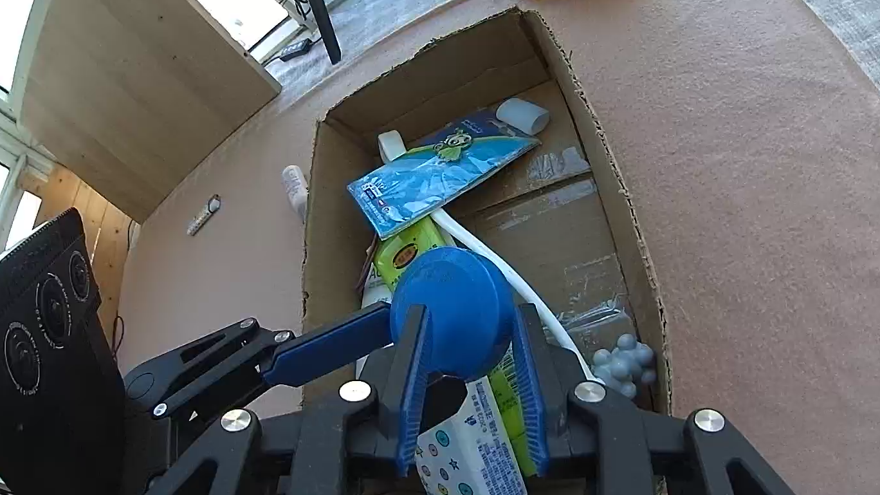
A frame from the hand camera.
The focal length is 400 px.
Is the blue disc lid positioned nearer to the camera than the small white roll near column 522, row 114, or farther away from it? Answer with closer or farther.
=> closer
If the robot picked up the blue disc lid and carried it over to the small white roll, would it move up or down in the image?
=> up
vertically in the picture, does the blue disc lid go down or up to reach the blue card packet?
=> up
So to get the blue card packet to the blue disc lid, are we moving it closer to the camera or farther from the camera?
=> closer
